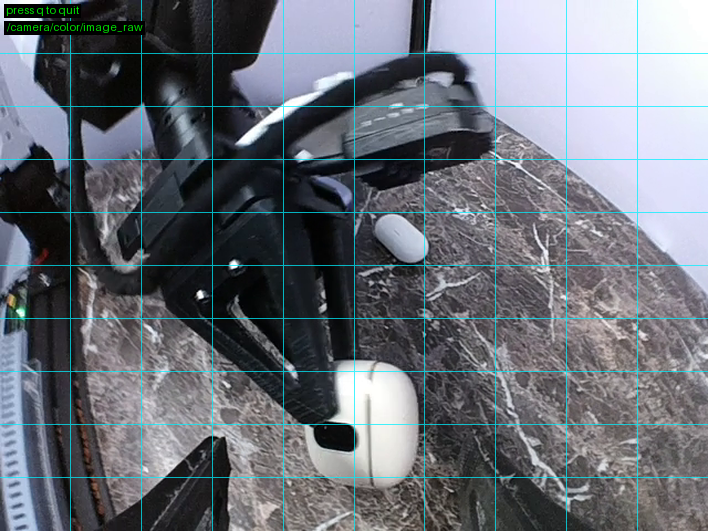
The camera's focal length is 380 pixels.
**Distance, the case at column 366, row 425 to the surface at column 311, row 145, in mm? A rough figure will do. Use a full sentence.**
Measured in 3D, the distance from the case at column 366, row 425 to the surface at column 311, row 145 is 109 mm.

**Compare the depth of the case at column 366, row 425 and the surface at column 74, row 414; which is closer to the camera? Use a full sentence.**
In the comparison between the case at column 366, row 425 and the surface at column 74, row 414, the closer to the camera is the case at column 366, row 425.

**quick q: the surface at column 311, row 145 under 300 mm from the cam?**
Yes.

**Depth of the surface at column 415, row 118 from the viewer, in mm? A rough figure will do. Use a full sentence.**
From where the picture was taken, the surface at column 415, row 118 is about 118 mm away.

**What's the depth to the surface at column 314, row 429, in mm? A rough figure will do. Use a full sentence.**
The surface at column 314, row 429 has a depth from the camera of 137 mm.

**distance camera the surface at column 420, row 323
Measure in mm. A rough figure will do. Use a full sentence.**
The surface at column 420, row 323 lies at roughly 349 mm from the camera.

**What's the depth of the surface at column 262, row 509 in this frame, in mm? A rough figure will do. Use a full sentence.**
The distance from the camera to the surface at column 262, row 509 is 241 mm.

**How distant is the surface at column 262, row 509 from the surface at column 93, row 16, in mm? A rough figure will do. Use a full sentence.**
Measured point to point, the surface at column 93, row 16 and the surface at column 262, row 509 are 336 mm apart.

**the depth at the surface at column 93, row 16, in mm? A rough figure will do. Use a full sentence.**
The range from the camera to the surface at column 93, row 16 is 138 mm.

